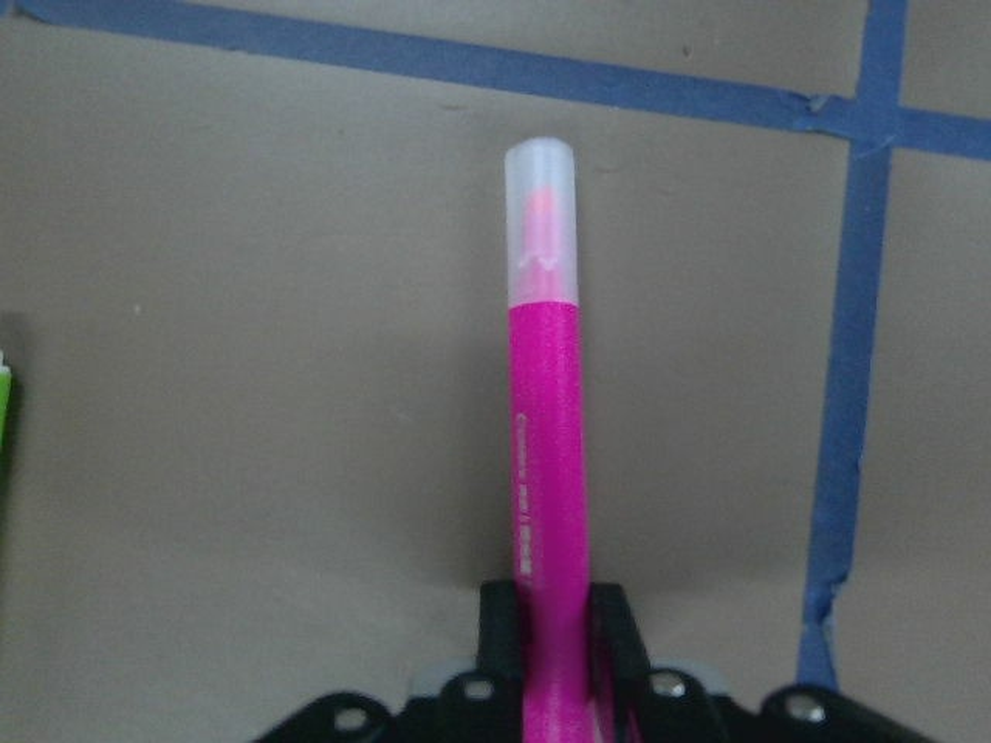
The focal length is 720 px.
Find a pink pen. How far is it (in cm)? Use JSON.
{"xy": [545, 341], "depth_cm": 15.0}
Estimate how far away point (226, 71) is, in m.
0.168
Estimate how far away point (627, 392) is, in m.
0.162
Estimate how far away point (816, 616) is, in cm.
15.8
